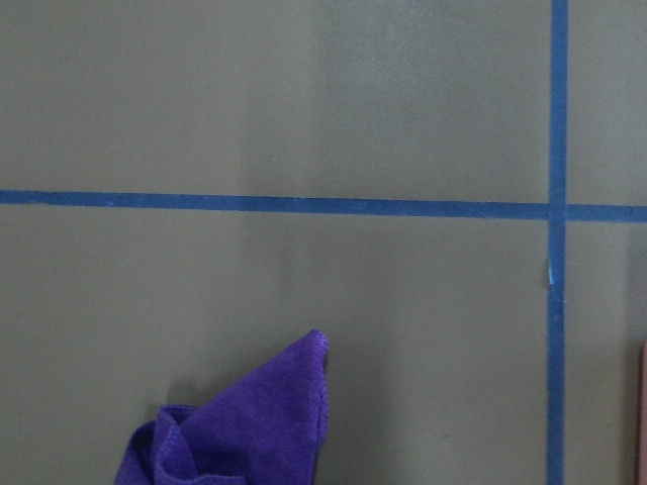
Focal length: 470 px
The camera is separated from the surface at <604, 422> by 271mm.
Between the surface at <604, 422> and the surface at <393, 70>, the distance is 247mm.
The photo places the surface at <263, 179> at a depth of 304mm.
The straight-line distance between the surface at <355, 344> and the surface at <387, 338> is 20mm.
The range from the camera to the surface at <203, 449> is 273mm.
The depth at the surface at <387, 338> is 289mm.
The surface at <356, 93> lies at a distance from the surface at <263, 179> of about 81mm.
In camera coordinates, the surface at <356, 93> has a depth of 299mm.
